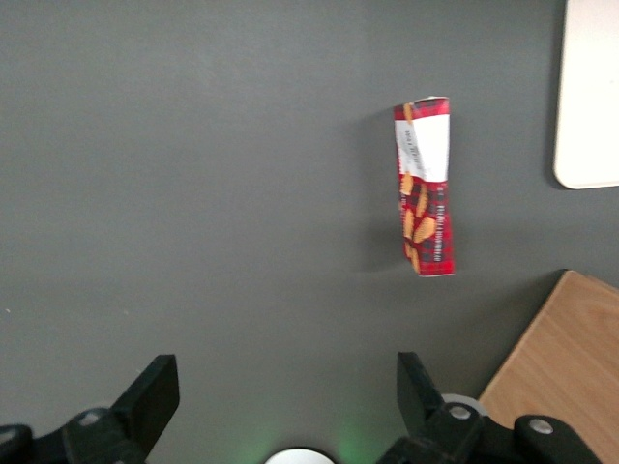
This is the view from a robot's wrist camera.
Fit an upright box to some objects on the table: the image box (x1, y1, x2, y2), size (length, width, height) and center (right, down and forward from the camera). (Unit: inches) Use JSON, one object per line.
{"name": "red snack box", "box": [395, 97, 455, 276], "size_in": [8.2, 2.0, 4.2], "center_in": [5.7, -2.3, 18.9]}

